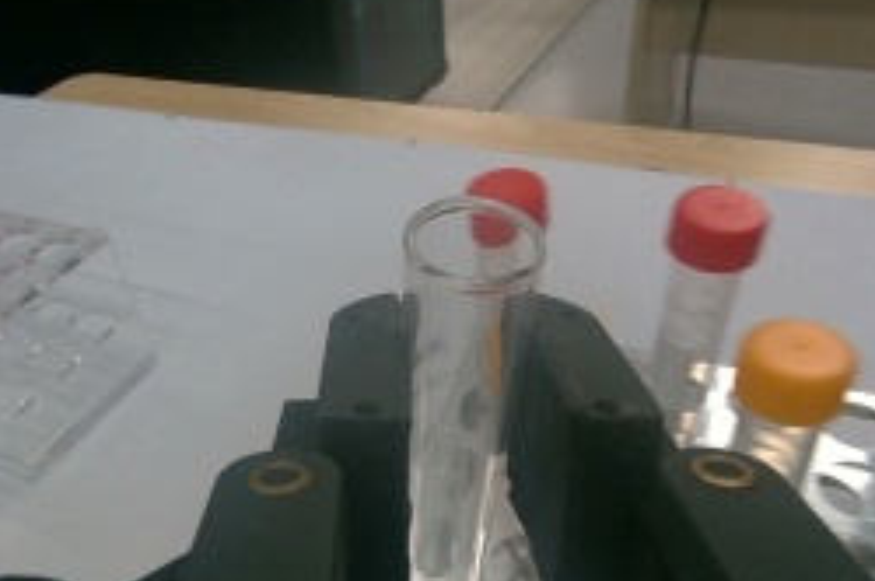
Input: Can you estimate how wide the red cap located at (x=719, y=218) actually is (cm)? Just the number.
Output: 2.0
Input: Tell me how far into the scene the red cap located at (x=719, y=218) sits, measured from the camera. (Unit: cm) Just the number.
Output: 17.0
